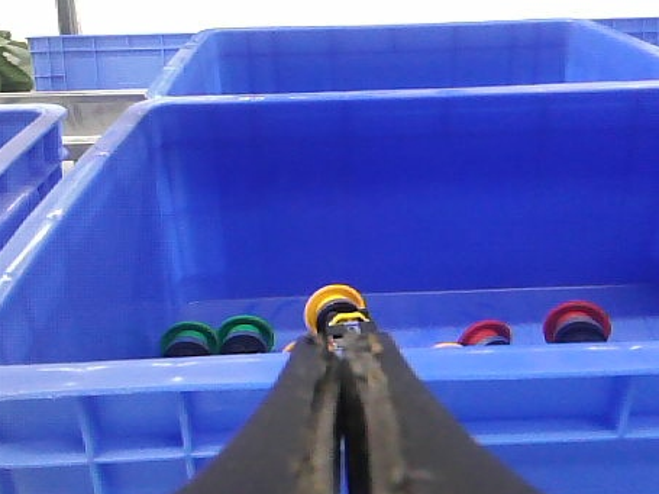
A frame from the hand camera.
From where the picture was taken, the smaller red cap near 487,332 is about 18.1 inches away.
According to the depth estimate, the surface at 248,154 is 19.8 inches from the camera.
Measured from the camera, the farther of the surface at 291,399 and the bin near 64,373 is the bin near 64,373.
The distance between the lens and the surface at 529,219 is 20.8 inches.
